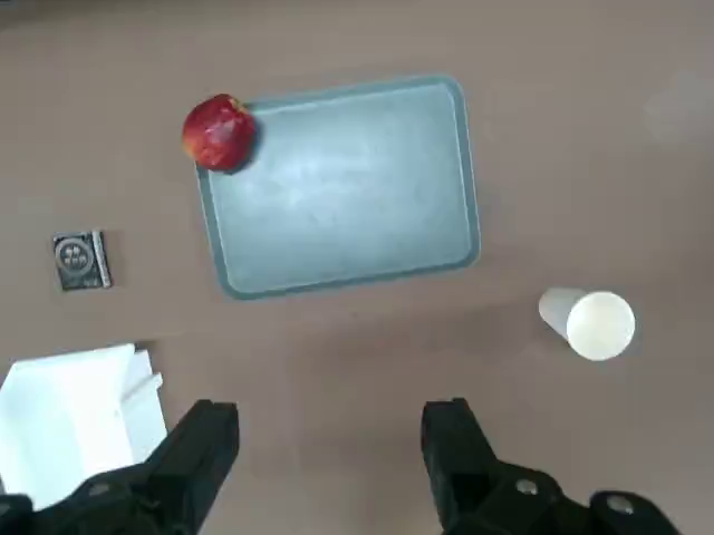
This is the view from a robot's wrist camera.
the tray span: 35.6 cm.
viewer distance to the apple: 51.2 cm.
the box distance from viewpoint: 59.6 cm.
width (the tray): 25.2 cm.
